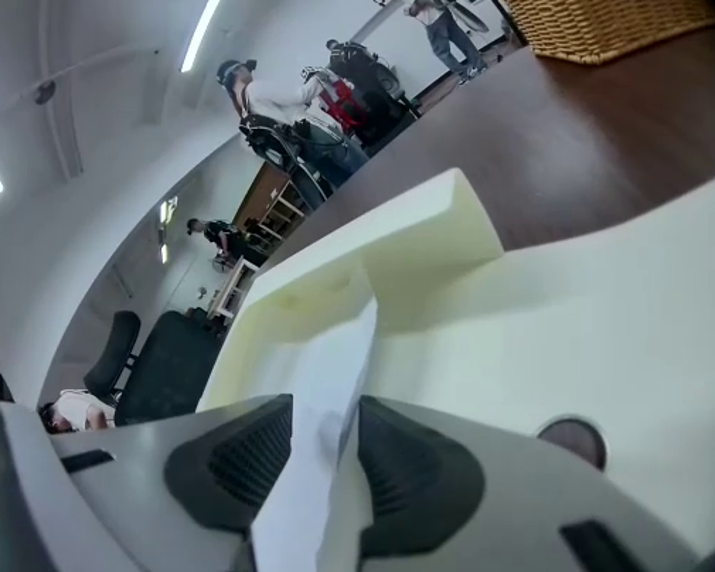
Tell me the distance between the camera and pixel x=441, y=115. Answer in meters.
The scene depth at pixel x=441, y=115 is 0.23 m.

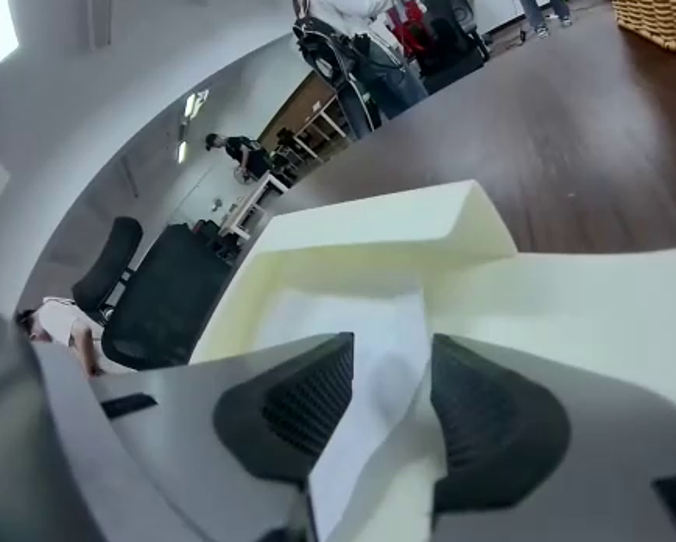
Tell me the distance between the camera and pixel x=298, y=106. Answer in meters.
The scene depth at pixel x=298, y=106 is 4.51 m.

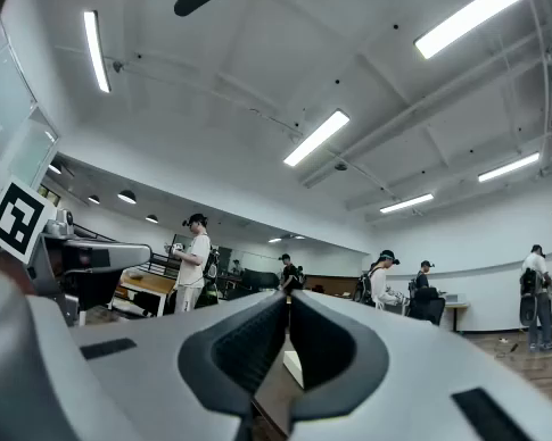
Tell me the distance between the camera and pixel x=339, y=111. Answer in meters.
The scene depth at pixel x=339, y=111 is 1.54 m.

